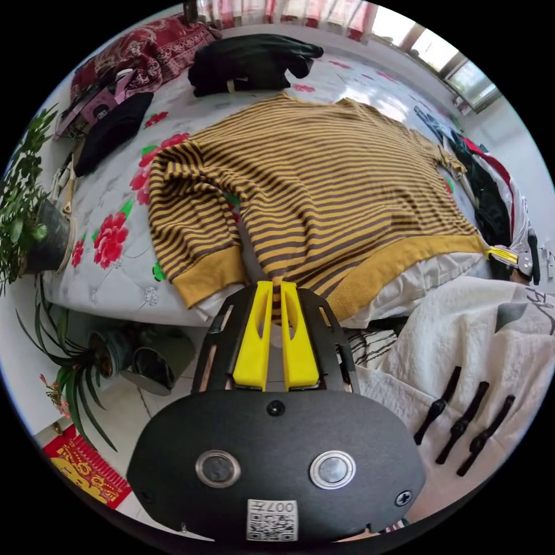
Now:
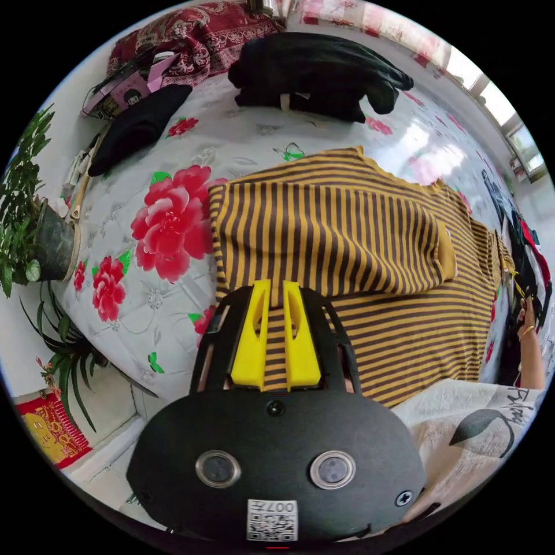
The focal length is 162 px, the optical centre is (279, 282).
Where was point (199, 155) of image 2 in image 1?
[177, 129]
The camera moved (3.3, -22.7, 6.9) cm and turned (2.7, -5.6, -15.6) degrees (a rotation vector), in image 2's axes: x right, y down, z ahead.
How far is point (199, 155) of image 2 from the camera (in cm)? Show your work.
Match in image 1: (177, 129)
Lens distortion: too large to triangulate
Depth ≈ 27.1 cm
